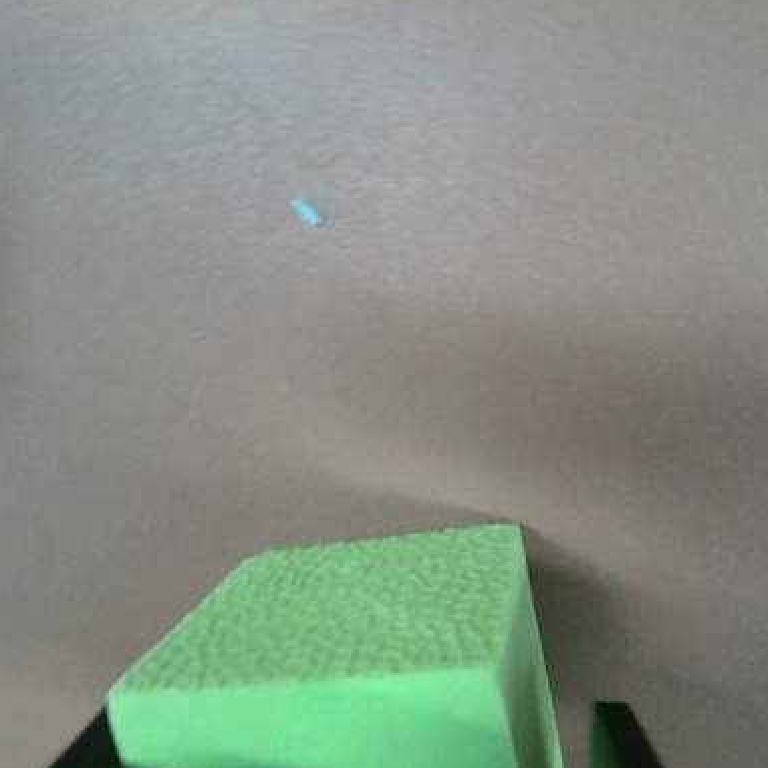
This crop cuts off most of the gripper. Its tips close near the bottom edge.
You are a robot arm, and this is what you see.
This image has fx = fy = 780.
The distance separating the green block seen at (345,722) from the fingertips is 60 millimeters.
